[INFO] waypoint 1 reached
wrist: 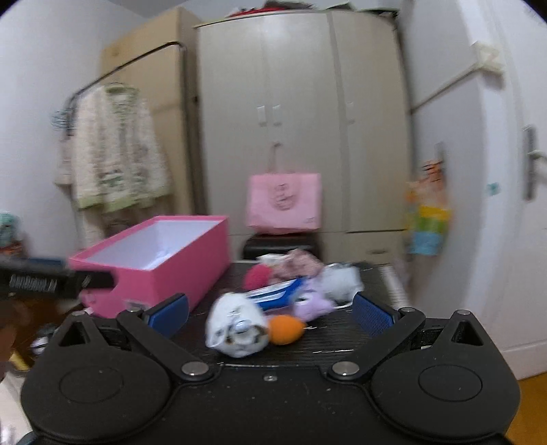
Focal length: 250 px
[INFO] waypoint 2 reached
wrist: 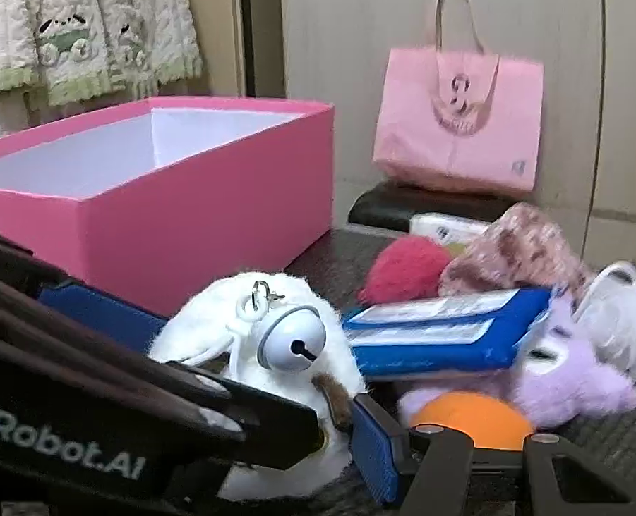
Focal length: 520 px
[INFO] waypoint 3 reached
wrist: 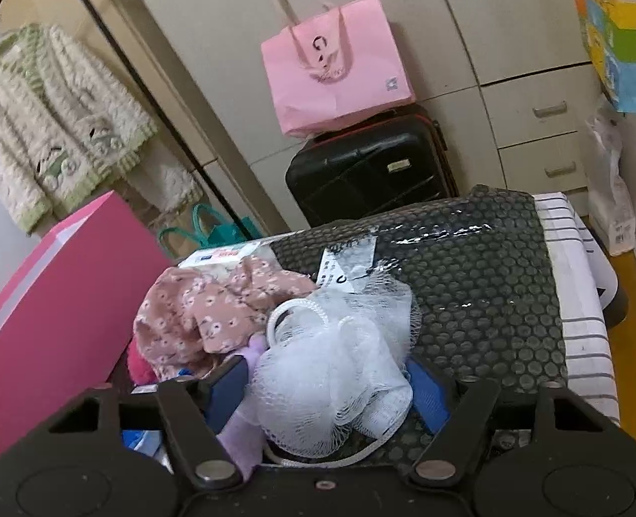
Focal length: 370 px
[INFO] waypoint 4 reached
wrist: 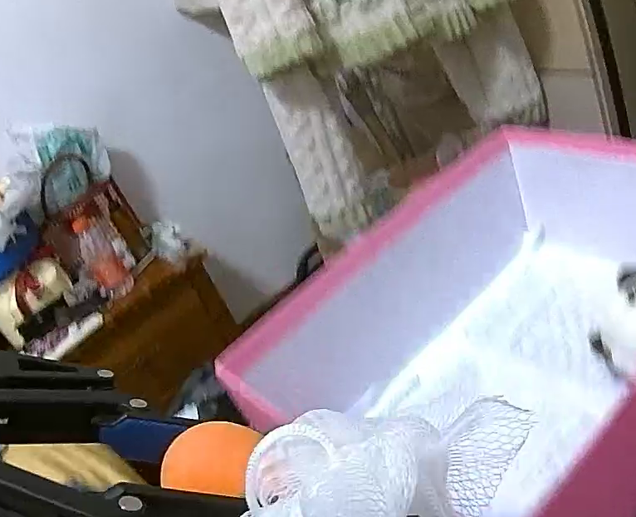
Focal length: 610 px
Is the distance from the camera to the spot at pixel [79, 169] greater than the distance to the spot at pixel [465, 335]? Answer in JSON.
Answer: {"result": true}
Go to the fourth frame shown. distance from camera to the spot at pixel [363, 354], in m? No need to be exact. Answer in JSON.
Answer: {"result_m": 0.41}
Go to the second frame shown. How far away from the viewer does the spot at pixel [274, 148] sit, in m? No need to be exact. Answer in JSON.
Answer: {"result_m": 0.36}
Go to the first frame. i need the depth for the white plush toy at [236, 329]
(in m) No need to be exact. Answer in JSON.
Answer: {"result_m": 0.27}
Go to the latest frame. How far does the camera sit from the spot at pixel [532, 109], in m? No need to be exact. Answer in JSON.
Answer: {"result_m": 1.29}
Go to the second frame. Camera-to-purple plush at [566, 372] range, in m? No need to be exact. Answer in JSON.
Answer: {"result_m": 0.21}
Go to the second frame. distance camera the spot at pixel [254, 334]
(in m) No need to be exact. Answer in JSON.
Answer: {"result_m": 0.14}
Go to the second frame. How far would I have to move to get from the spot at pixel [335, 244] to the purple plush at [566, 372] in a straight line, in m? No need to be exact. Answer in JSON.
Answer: {"result_m": 0.26}
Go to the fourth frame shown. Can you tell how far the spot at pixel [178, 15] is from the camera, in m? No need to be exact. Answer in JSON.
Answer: {"result_m": 1.49}
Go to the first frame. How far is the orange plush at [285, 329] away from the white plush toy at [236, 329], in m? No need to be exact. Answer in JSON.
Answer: {"result_m": 0.07}
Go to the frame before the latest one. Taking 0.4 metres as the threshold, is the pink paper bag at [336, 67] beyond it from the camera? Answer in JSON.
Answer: {"result": true}
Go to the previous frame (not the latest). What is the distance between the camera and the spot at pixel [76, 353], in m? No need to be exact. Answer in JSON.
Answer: {"result_m": 0.27}
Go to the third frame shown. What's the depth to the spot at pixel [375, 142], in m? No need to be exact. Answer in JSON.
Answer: {"result_m": 0.76}
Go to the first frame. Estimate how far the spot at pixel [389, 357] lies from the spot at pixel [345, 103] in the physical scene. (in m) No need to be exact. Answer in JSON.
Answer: {"result_m": 1.27}
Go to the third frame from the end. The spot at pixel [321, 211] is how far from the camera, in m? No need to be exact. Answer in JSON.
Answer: {"result_m": 0.46}
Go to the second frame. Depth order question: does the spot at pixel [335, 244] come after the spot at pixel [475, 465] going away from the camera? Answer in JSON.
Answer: {"result": true}
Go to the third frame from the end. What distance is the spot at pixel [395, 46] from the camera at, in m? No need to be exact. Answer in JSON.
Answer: {"result_m": 1.06}
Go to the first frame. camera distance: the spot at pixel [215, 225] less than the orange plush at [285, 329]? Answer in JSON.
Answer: {"result": false}
